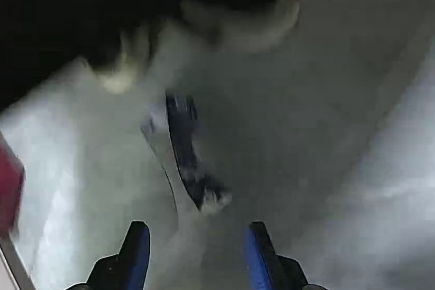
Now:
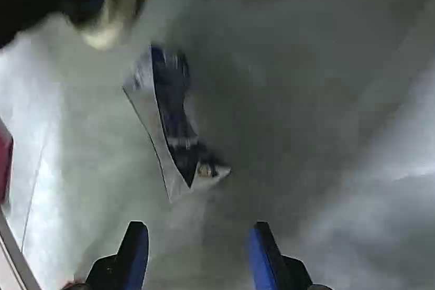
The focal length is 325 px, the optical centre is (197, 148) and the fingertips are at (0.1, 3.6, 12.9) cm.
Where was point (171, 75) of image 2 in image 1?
[181, 117]
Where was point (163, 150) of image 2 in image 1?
[176, 182]
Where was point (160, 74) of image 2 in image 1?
[172, 117]
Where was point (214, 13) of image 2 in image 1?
[218, 65]
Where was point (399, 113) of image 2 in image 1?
[378, 143]
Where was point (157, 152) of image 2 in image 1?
[171, 183]
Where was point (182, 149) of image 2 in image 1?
[192, 181]
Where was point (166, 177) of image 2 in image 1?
[178, 206]
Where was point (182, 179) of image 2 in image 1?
[193, 207]
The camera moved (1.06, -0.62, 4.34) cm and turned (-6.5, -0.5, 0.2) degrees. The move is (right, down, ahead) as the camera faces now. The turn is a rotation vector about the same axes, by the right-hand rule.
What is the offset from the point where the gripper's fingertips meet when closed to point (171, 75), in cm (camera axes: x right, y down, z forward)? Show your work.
Same point in image 1: (181, 117)
Lens distortion: too large to triangulate
Depth ≈ 28.5 cm
Right of the camera ≈ -2.3 cm
Down from the camera ≈ -6.6 cm
From the fingertips = (right, down, depth) − fingertips = (-2.3, -6.6, 28.5) − (0.1, 3.6, 12.9) = (-2.4, -10.2, 15.6) cm
Between the fingers? no
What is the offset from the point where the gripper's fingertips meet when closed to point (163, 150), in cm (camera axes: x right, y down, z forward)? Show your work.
Same point in image 1: (176, 182)
Lens distortion: small
With the camera's turn undone = (176, 182) rotated by (6.5, 0.5, -0.2) degrees = (179, 145)
Parallax in x = 179 − 163 = 16 px
Pixels from centre = 179 − 197 = -18 px
Depth = (focal length × move right − pixels from centre × move ahead) ÷ parallax = (325 × 1.06 − (-18) × 4.34) ÷ 16 = (344.5 − (-78.12)) ÷ 16 = 422.62 ÷ 16 = 26.4 cm
Right of the camera = (x − centre x) × depth ÷ focal length = (163 − 197) × 26.4 ÷ 325 = -2.8 cm
Down from the camera = (y − centre y) × depth ÷ focal length = (150 − 148) × 26.4 ÷ 325 = 0.2 cm
From the fingertips = (right, down, depth) − fingertips = (-2.8, 0.2, 26.4) − (0.1, 3.6, 12.9) = (-2.9, -3.4, 13.5) cm
Between the fingers? no
